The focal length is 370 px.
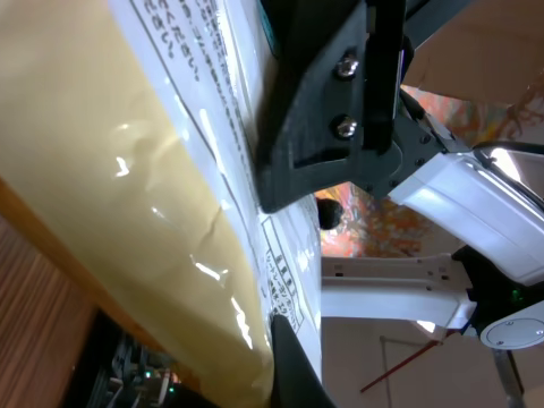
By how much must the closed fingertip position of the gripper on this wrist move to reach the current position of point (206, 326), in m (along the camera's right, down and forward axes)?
(-0.006, -0.012, -0.030)

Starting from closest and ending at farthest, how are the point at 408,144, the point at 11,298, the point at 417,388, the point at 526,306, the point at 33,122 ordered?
the point at 33,122
the point at 11,298
the point at 408,144
the point at 526,306
the point at 417,388

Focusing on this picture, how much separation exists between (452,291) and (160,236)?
36.9cm

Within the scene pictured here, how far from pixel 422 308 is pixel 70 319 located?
1.043 feet

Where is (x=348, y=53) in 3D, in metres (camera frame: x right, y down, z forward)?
(0.022, -0.044, 0.109)

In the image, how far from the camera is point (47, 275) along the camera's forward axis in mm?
212

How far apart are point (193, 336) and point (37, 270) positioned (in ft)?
0.59

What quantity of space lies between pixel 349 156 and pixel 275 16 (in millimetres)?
53

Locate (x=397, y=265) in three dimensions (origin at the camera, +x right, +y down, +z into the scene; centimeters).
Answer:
(12.7, 6.3, 38.2)

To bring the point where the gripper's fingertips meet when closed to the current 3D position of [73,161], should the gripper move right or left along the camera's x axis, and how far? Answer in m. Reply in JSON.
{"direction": "left", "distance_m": 0.021}

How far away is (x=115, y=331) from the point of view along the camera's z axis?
33.0 cm

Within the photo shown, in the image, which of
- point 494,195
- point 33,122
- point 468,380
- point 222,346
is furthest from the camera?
point 468,380

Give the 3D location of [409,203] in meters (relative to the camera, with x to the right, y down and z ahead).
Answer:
(0.102, 0.000, 0.281)

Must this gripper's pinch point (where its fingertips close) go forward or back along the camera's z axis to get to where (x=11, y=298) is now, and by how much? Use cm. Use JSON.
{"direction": "forward", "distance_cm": 8.2}

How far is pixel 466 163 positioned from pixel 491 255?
10.7cm

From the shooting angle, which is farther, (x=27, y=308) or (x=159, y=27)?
(x=27, y=308)

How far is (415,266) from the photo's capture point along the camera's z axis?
38.1 centimetres

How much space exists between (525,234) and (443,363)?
1809mm

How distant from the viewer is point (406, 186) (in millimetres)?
266

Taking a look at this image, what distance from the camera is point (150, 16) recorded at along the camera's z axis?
61 millimetres

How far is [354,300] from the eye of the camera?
0.37 meters

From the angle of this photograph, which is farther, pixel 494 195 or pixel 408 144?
pixel 494 195

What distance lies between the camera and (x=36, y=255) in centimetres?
19.4

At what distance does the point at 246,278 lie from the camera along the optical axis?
73 millimetres

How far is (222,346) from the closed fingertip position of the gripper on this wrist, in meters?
0.03

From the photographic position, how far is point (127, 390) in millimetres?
332
